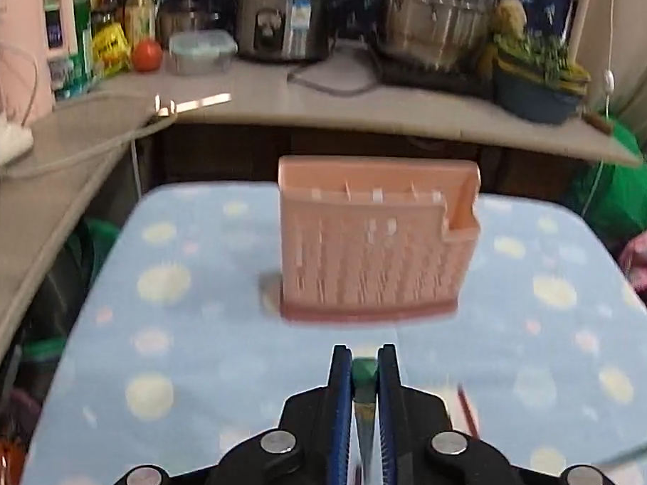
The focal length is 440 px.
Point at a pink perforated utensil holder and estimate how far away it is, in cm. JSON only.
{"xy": [374, 244], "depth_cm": 37.7}
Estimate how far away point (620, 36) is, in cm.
108.4
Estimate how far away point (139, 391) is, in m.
0.329
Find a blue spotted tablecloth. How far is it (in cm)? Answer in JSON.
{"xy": [193, 351], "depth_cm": 37.5}
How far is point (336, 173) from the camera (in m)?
0.398
